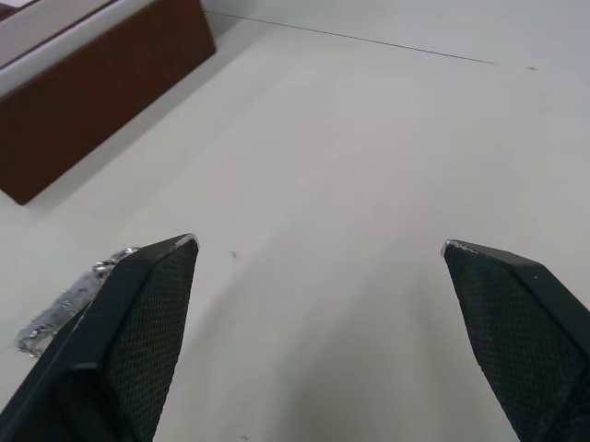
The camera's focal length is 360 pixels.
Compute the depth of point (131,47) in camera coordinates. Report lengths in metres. The camera is 0.218 m from point (131,47).
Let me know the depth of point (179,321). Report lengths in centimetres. 8.7 cm, roughly.
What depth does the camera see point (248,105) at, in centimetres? It's about 22.8 cm away.
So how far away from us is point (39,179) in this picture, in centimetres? That's 20.7 cm.
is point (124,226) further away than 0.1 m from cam yes
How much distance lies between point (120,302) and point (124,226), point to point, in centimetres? Straight line: 13.5 cm.
